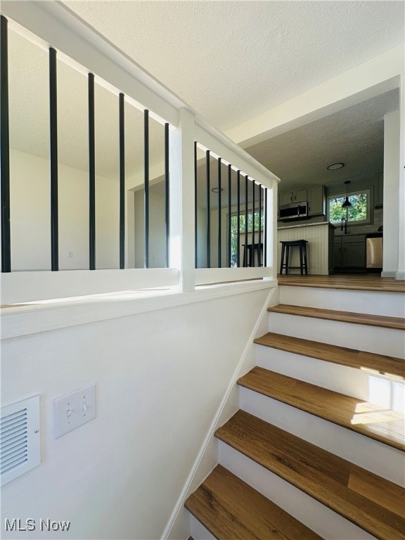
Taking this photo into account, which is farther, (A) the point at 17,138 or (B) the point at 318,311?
(A) the point at 17,138

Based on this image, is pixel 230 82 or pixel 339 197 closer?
pixel 230 82

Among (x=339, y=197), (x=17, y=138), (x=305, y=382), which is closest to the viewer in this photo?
(x=305, y=382)

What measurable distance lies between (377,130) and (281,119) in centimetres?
170

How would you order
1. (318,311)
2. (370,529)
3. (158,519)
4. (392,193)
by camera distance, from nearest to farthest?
(370,529), (158,519), (318,311), (392,193)

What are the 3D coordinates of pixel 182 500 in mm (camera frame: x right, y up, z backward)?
(-98, -1127, -1079)

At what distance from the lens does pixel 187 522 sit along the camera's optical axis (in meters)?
1.10

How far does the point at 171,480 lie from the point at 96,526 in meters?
0.37

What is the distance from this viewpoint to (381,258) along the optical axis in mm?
4352

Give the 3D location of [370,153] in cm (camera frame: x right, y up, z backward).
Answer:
(302, 209, -398)

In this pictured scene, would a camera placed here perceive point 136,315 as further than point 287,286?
No

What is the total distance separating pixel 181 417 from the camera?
3.50 feet

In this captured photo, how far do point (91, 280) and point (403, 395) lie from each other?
1.47m

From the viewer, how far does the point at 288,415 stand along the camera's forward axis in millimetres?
1200

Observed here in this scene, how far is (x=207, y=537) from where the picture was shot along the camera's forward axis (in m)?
1.04

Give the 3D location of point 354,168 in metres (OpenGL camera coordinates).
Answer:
(3.18, 2.13, -4.64)

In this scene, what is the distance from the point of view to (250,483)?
112cm

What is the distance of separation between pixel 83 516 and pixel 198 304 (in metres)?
0.84

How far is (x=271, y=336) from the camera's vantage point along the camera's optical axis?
1.67 meters

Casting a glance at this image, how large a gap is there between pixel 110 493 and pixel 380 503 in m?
1.01

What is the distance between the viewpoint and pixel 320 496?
88cm

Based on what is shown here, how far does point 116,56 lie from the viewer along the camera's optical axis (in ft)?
2.54

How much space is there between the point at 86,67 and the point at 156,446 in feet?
4.76
